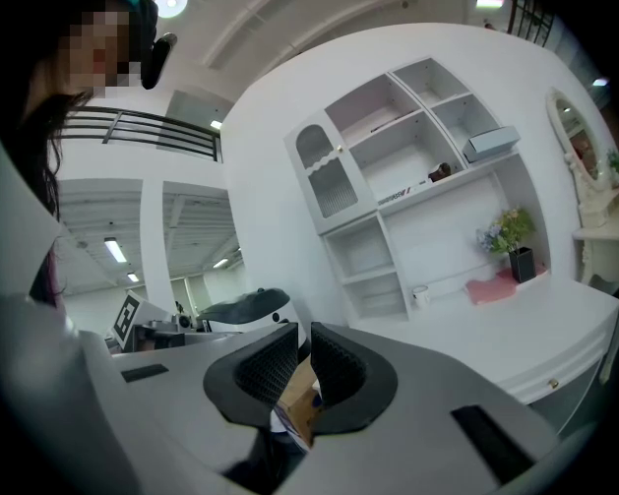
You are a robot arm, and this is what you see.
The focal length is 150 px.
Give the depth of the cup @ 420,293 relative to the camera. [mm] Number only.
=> 597
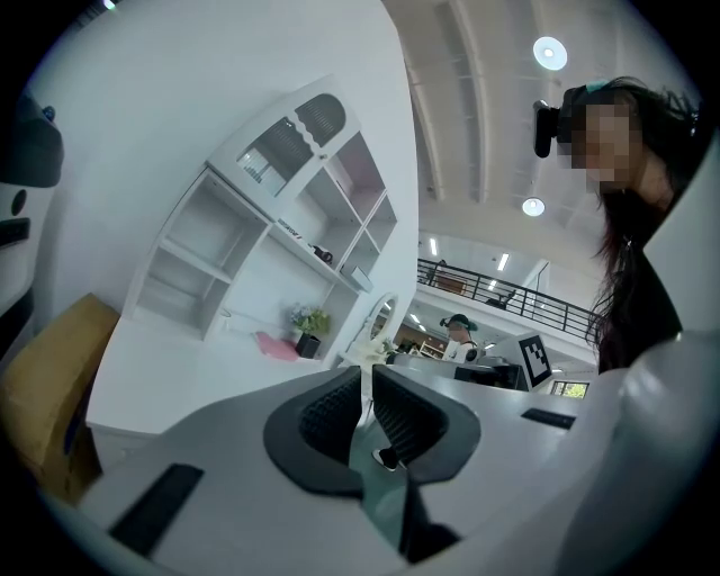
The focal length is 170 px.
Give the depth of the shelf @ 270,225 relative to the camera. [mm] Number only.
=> 554
